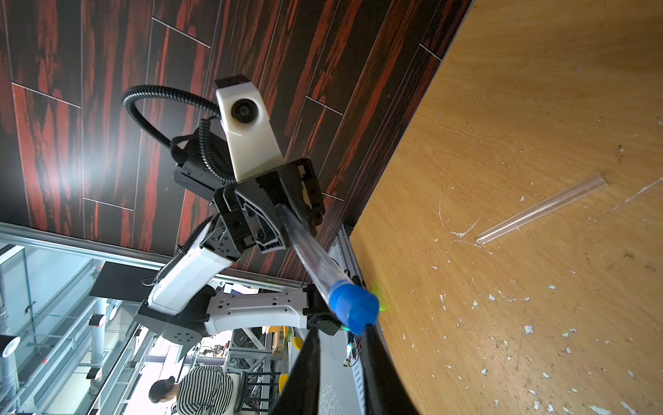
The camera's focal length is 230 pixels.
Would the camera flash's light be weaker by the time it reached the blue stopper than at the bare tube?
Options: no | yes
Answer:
no
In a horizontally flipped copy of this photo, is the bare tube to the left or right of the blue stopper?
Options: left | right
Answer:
left
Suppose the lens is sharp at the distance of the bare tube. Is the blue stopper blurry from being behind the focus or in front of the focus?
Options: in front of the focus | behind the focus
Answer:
in front of the focus
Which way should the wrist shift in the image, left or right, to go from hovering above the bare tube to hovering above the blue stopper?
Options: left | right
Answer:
left
